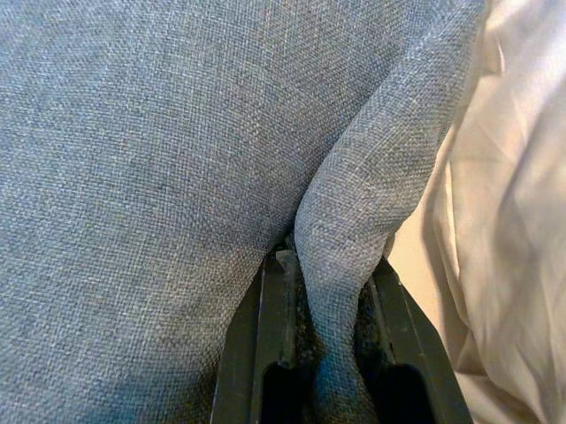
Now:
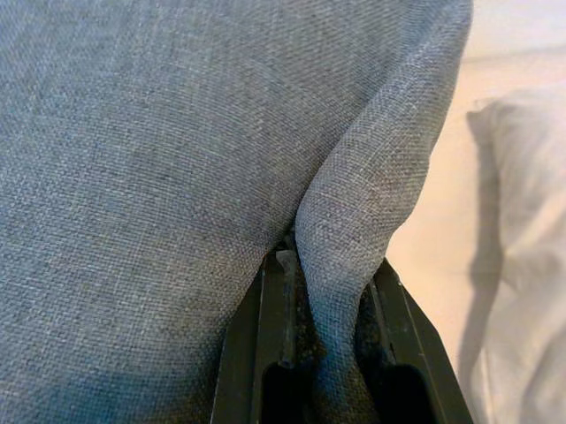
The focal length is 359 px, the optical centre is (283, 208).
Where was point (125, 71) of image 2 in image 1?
moved
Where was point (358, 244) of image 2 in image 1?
moved
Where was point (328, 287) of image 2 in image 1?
moved
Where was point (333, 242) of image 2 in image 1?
moved
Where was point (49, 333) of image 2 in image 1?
moved
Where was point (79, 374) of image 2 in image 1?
moved
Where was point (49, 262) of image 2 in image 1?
moved
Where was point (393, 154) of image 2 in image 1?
moved
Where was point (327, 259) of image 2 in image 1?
moved
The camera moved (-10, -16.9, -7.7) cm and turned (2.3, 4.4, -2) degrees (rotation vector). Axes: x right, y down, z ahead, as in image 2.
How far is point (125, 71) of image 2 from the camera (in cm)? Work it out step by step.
Match in image 1: it moved, so can't triangulate
Depth by eye ≈ 8.7 cm
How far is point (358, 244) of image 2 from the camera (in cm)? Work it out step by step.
Match in image 1: it moved, so can't triangulate
Depth by eye ≈ 7.4 cm
